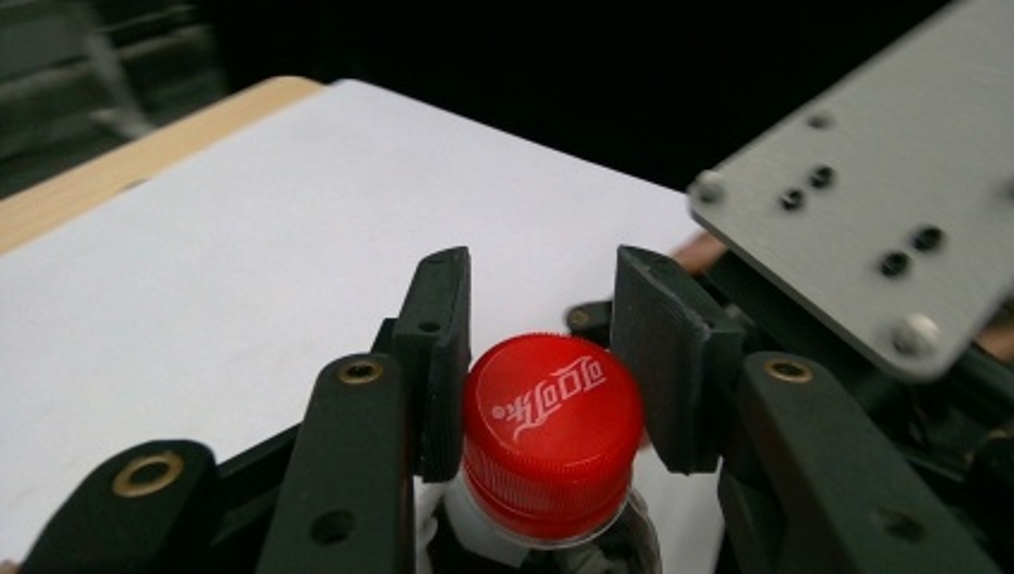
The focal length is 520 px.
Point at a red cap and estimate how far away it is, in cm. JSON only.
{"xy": [551, 431], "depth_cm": 8.6}
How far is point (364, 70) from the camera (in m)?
1.214
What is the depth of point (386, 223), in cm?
42.5
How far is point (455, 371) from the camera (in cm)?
8.6
